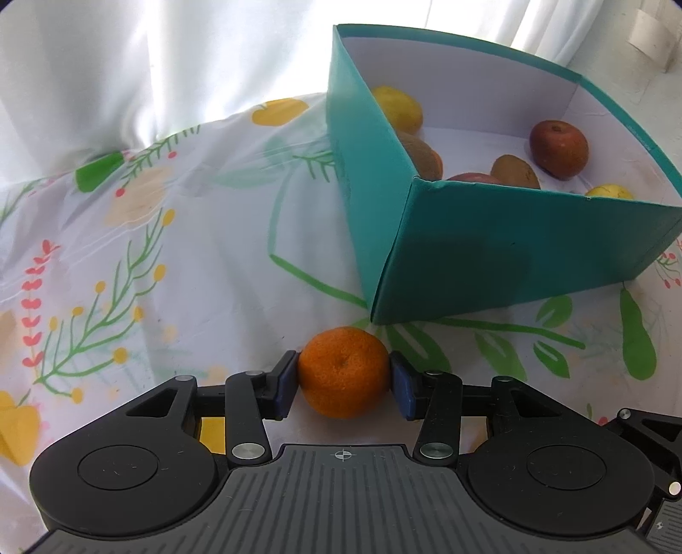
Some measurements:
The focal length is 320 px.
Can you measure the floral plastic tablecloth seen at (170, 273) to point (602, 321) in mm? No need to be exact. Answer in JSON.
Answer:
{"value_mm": 321}
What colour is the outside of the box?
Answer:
Teal green
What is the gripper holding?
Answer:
The gripper has a small round orange fruit between its fingers.
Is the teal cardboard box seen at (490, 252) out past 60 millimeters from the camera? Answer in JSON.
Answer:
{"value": true}
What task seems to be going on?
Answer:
Putting fruit into a box
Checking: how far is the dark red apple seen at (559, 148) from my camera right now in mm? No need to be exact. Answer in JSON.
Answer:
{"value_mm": 236}
